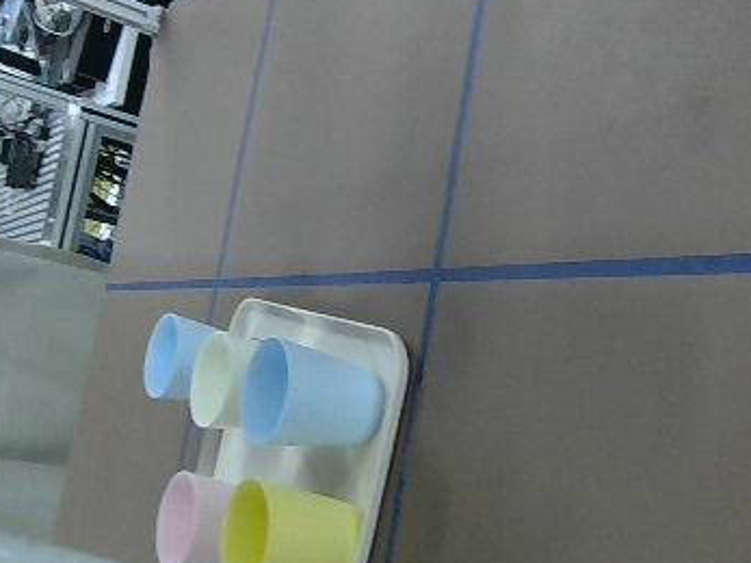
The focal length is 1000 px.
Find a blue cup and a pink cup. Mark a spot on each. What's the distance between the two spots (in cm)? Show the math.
Blue cup: at (306, 397), depth ≈ 67.3 cm
Pink cup: at (195, 501), depth ≈ 75.1 cm
Difference in the image plane ≈ 12.4 cm
Depth difference = 75.1 − 67.3 = 7.8 cm
Straight-line distance = √(difference in the image plane² + depth difference²) = √(12.4² + 7.8²) = 14.6 cm
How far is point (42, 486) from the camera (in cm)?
189.3
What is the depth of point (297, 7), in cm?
102.2
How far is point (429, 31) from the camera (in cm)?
78.6
